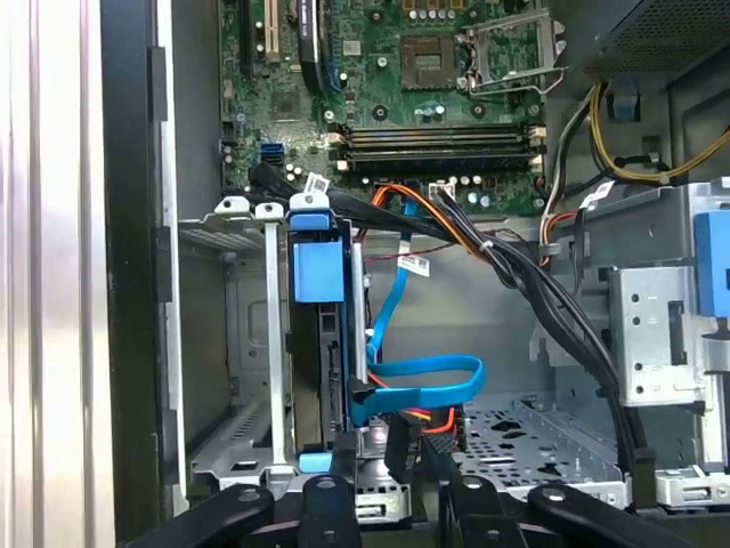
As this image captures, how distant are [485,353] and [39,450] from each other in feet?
1.184

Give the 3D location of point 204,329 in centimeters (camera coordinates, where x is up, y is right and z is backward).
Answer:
(-3.2, -10.4, -29.7)

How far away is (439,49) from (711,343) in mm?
269

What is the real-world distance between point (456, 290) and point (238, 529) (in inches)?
11.33

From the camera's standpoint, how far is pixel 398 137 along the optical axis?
0.336 meters

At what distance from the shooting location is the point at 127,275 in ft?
0.600

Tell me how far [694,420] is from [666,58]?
9.51 inches

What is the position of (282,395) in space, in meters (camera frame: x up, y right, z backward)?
(-0.052, -0.037, -0.204)

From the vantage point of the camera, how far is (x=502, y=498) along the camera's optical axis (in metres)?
0.116

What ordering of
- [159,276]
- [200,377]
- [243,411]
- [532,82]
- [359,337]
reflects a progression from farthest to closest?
[532,82] > [243,411] > [200,377] > [359,337] > [159,276]

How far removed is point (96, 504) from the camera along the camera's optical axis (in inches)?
13.95

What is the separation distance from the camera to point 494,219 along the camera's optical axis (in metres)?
0.350

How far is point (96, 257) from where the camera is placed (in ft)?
1.173

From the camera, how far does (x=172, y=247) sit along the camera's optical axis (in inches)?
7.46

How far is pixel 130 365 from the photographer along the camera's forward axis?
18.2 cm

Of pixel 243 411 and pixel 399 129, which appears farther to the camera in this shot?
pixel 399 129

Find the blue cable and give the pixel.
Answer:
(421, 397)

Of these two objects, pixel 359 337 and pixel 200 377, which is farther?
pixel 200 377
